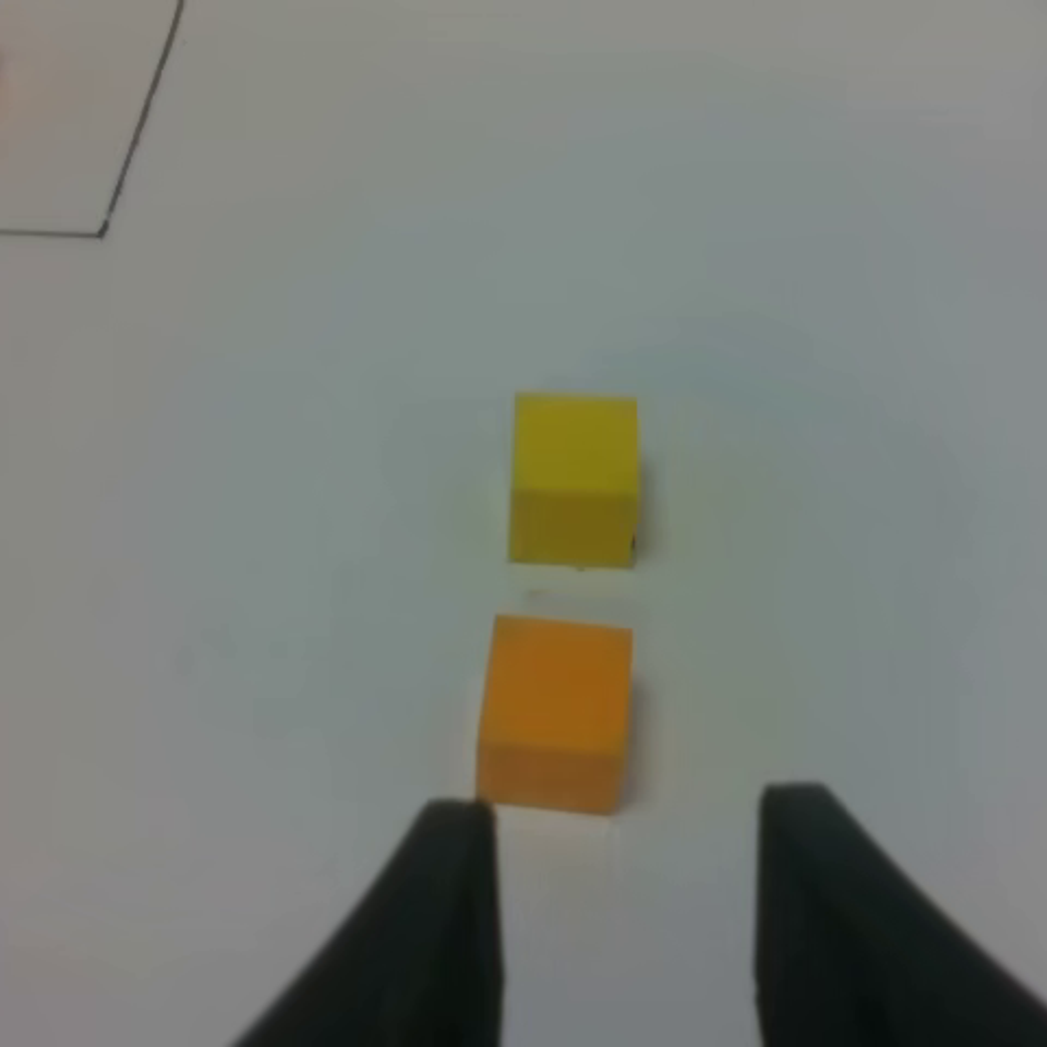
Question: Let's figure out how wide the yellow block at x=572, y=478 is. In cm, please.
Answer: approximately 4.0 cm

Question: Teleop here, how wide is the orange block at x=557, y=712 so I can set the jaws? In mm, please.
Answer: approximately 41 mm

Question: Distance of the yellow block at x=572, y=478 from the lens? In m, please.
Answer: approximately 0.415 m

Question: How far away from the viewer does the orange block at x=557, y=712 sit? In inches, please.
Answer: approximately 14.3 in

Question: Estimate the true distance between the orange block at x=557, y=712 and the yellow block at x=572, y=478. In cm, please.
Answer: approximately 8.3 cm

